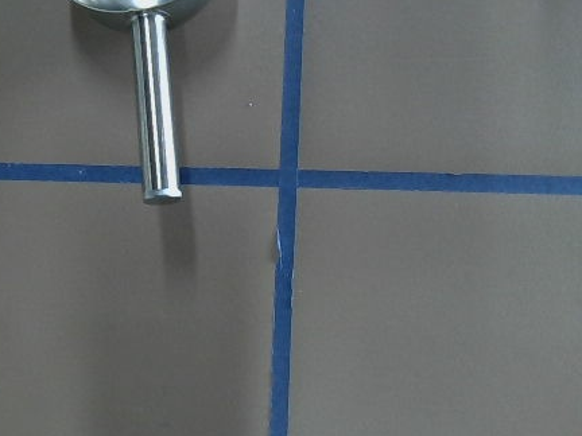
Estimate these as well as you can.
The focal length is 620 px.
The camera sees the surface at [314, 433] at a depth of 34.0 cm.
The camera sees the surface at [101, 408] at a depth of 34.3 cm.
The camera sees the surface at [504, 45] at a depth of 35.0 cm.
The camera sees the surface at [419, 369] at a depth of 34.1 cm.
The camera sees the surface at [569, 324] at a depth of 34.2 cm.
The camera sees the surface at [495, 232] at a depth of 34.5 cm.
